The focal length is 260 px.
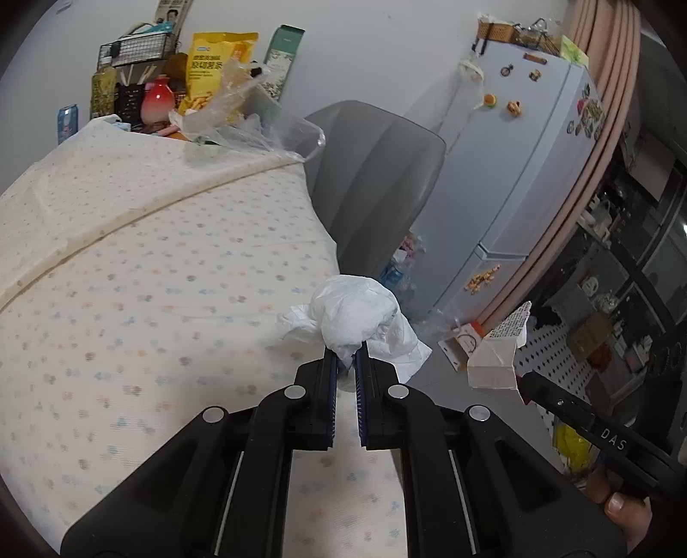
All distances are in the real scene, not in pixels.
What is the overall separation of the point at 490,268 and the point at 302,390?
1118 mm

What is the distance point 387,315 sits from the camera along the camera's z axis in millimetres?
109

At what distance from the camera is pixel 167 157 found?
0.37m

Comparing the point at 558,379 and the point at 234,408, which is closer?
the point at 234,408

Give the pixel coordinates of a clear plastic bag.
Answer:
(241, 120)

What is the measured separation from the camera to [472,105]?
0.81m

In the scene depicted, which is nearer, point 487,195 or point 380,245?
point 380,245

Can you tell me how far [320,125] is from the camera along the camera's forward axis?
2.287 ft

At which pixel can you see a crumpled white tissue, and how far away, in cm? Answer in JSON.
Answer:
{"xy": [354, 316], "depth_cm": 10.1}

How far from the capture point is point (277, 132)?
485 millimetres

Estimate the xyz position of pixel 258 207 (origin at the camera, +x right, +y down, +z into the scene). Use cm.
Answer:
(-11.7, -9.2, 34.3)

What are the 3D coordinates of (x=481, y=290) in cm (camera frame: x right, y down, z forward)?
(63.7, 7.1, 110.2)

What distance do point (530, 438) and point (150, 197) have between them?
175.4cm

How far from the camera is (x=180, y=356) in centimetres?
16.6

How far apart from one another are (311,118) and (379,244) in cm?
44.9

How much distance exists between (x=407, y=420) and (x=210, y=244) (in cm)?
26.6

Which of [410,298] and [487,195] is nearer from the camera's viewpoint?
[487,195]

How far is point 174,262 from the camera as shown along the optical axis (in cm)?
22.6

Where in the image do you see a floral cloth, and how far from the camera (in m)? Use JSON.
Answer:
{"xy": [150, 279], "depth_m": 0.201}

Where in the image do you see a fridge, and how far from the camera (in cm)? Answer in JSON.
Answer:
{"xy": [537, 150], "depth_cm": 64.4}

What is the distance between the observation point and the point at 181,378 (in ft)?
0.51
